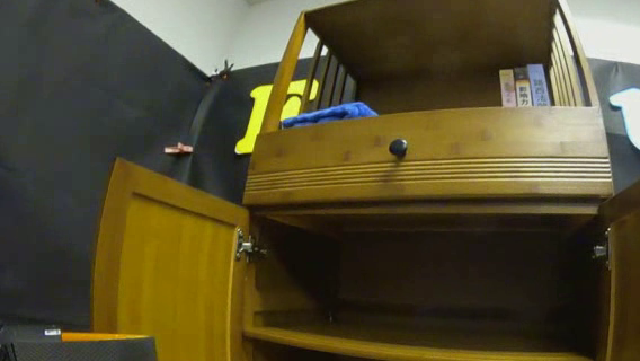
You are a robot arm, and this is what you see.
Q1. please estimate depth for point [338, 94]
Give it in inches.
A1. 41.1 inches

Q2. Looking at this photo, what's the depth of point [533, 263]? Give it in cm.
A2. 66.9 centimeters

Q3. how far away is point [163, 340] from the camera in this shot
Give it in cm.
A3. 42.4 centimeters

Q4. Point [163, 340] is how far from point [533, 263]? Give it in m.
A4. 0.738 meters

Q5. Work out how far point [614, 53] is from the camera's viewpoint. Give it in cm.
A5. 96.9 centimeters

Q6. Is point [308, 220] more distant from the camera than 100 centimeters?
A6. no

